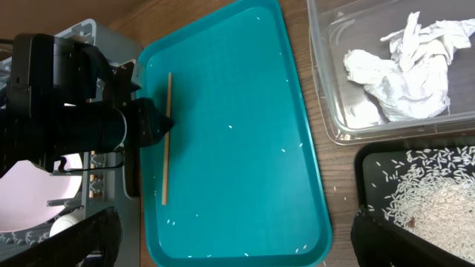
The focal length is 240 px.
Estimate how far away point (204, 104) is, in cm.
41.5
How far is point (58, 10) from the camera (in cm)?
56.0
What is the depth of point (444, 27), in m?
0.250
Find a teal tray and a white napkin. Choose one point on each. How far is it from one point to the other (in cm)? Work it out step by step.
Teal tray: at (245, 211), depth ≈ 35.6 cm
White napkin: at (404, 80), depth ≈ 25.9 cm
Gap in the image plane ≈ 24.2 cm
Depth gap = 35.6 - 25.9 = 9.7 cm
Total distance = √(gap in the image plane² + depth gap²) = √(24.2² + 9.7²) = 26.1 cm
